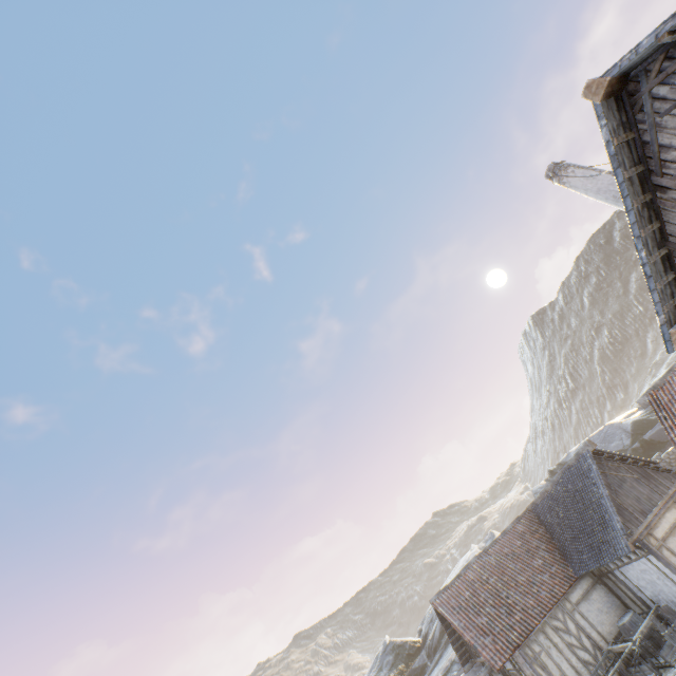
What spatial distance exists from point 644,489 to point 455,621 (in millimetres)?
10023

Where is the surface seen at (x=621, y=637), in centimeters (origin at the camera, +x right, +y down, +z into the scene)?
(1145, 1208, 1364)

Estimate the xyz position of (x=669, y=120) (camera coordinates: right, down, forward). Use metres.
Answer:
(5.15, -3.37, 5.25)

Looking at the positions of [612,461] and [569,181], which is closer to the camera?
[569,181]

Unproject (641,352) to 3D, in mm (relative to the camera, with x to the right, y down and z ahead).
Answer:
(68000, 3193, 75688)

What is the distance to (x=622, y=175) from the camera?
5496 mm

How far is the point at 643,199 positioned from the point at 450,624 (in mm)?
20570

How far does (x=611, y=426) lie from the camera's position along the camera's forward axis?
30141 mm

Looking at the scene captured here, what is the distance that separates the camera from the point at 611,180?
10.5 m

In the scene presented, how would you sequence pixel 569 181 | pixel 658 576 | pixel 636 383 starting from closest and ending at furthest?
pixel 569 181 < pixel 658 576 < pixel 636 383

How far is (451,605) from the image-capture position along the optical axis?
53.6 ft

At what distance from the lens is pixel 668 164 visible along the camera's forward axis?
5469 mm

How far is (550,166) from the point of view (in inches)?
465

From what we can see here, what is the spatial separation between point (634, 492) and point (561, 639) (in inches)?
262

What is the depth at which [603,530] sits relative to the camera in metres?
13.4

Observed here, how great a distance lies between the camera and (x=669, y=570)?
39.5ft

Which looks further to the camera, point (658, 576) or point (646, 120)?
point (658, 576)

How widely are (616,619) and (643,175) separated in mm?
17840

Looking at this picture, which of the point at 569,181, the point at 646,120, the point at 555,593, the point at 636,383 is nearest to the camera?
the point at 646,120

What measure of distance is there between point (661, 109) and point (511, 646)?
18.1 m

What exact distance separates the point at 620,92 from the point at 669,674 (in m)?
17.8

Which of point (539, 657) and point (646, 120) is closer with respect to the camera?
point (646, 120)

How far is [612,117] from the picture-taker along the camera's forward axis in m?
5.43
